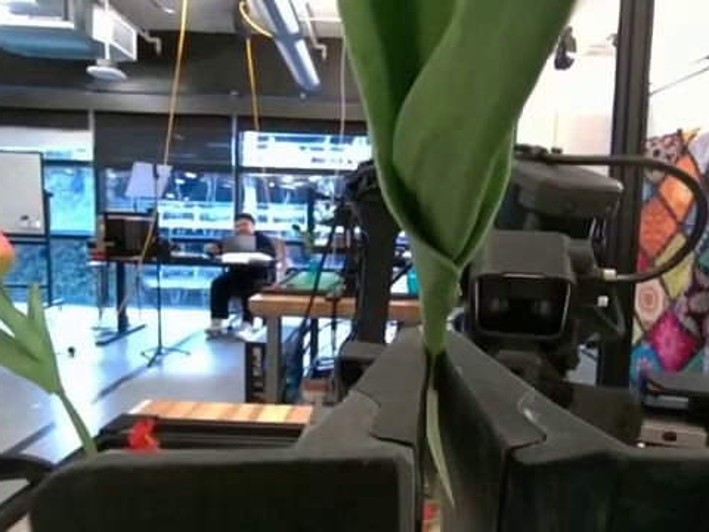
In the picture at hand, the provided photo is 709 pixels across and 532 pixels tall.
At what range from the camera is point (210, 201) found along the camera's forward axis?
463.7 centimetres

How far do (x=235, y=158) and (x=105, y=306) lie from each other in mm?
1818

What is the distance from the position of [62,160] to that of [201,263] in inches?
75.09

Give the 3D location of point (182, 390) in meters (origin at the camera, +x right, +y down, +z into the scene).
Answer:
(-1.111, 0.811, 3.165)

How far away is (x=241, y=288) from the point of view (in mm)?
4134

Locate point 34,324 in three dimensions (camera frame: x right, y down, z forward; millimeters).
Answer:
(-270, 50, 420)

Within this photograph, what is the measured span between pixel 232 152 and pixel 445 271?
487.4 cm

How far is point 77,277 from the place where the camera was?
4.697 meters

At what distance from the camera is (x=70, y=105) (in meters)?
4.707

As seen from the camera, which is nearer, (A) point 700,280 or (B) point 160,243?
(A) point 700,280

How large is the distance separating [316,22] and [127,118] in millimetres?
2038

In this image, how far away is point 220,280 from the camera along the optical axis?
410.2 centimetres

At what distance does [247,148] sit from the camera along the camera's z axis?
470.4 centimetres

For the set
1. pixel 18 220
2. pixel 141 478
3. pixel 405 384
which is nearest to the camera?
pixel 141 478

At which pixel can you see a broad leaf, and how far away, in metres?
(448, 133), 0.077 metres

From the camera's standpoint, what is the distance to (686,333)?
2629mm

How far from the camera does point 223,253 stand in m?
4.135
